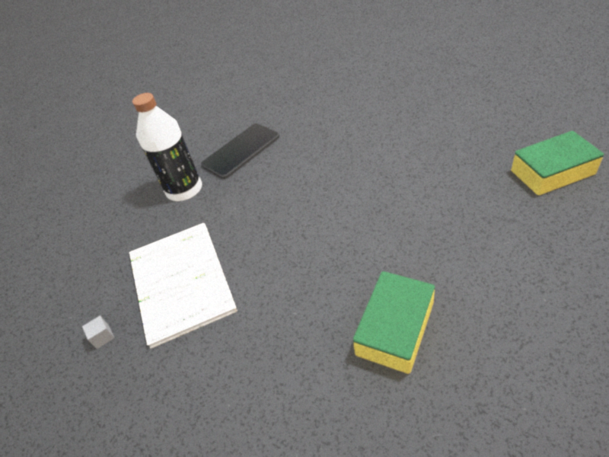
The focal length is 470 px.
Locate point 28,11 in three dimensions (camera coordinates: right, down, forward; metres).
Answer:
(-0.899, -0.705, 1.523)

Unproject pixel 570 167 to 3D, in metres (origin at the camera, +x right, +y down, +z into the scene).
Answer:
(0.368, -0.085, 0.647)

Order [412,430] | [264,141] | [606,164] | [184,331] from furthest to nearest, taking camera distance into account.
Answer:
[264,141] > [606,164] > [184,331] > [412,430]

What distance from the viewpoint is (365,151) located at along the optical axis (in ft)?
2.606

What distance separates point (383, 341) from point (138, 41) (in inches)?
42.78

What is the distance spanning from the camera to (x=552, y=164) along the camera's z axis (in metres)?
0.655

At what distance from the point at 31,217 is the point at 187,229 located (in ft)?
1.007

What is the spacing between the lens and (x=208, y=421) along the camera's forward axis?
520mm

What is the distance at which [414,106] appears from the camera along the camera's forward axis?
0.860m

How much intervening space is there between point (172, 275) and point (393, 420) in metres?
0.353

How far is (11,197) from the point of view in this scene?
0.855 m

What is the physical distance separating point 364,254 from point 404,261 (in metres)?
0.055

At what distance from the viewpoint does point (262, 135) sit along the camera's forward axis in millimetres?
854

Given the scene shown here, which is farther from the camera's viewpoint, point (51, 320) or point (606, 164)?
point (606, 164)

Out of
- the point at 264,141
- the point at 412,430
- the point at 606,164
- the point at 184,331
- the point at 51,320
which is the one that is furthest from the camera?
the point at 264,141

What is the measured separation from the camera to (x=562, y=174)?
65.3 centimetres

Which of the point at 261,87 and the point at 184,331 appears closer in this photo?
the point at 184,331

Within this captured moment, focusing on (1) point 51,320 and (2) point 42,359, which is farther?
(1) point 51,320

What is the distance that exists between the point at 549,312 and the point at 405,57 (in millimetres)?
635

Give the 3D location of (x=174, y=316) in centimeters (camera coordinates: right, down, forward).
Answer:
(-16.9, 11.5, 61.0)

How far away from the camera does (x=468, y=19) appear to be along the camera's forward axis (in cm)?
105.1

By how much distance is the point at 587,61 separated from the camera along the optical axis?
0.875 metres

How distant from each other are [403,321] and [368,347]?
4.9cm
